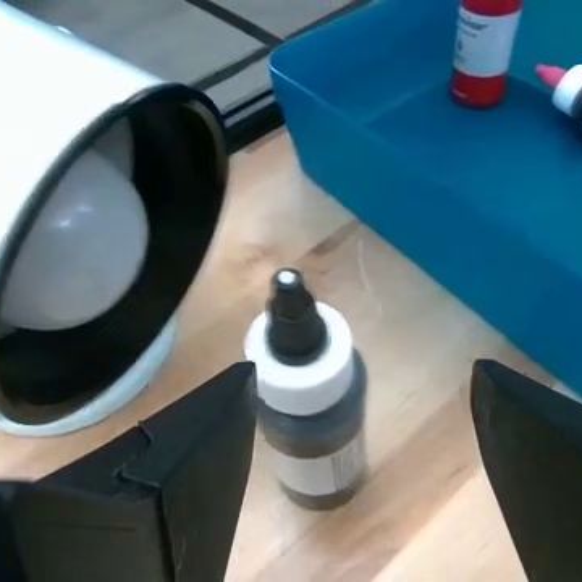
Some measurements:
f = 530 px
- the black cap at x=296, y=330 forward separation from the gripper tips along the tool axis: 0.3 in
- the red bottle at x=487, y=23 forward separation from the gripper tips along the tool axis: 9.2 in
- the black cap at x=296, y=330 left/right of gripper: left
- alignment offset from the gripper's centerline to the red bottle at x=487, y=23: right by 3.3 in and up by 4.0 in
